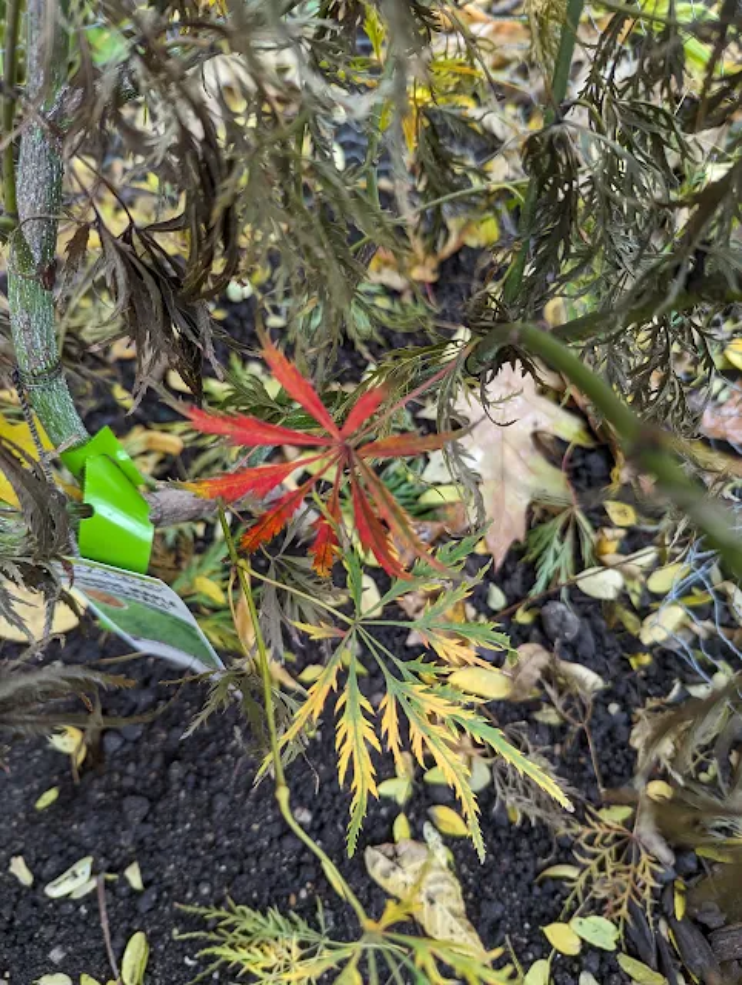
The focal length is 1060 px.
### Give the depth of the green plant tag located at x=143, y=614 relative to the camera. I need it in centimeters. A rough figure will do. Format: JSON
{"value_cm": 54}

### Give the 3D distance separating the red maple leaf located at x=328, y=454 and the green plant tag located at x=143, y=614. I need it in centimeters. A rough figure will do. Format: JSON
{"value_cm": 20}

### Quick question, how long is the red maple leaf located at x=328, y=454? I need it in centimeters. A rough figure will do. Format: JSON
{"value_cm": 11}

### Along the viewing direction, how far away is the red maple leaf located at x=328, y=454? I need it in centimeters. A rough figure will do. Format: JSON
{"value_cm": 39}

